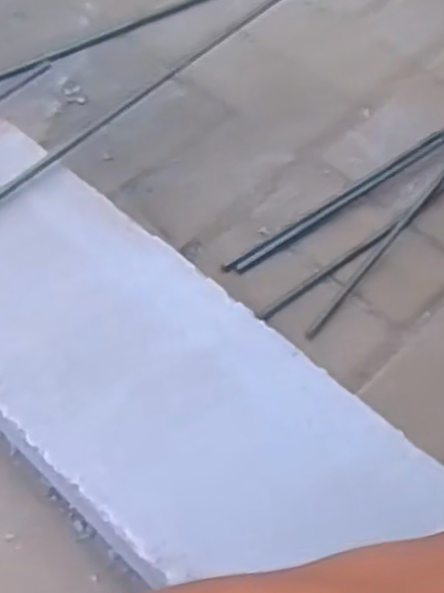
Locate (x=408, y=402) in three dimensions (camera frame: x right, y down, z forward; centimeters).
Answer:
(15.9, 9.0, 67.6)

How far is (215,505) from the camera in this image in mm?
559

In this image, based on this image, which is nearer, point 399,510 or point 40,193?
point 399,510

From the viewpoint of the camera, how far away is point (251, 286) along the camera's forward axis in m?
0.745

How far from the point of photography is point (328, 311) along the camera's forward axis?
0.727 metres

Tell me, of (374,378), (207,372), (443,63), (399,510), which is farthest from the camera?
(443,63)

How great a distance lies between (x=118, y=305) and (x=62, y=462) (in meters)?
0.137

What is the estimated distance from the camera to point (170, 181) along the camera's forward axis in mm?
819

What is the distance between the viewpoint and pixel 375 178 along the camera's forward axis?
2.583 feet

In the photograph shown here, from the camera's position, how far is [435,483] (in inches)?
22.05

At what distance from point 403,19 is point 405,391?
0.480m

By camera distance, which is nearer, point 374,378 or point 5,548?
point 5,548

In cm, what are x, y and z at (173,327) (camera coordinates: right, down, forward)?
(-3.8, 2.5, 63.9)

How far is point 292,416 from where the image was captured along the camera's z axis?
0.593m

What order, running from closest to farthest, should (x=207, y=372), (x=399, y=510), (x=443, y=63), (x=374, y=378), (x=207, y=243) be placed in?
(x=399, y=510) → (x=207, y=372) → (x=374, y=378) → (x=207, y=243) → (x=443, y=63)

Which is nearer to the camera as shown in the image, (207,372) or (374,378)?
(207,372)

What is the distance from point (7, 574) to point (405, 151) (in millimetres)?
552

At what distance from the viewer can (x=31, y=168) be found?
28.56 inches

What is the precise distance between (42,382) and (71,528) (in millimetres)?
116

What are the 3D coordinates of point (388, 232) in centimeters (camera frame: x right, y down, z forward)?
(16.0, -6.2, 76.2)

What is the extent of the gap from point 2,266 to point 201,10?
0.453 m

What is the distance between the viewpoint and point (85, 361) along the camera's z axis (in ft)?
2.053

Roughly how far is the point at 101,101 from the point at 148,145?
0.082 m
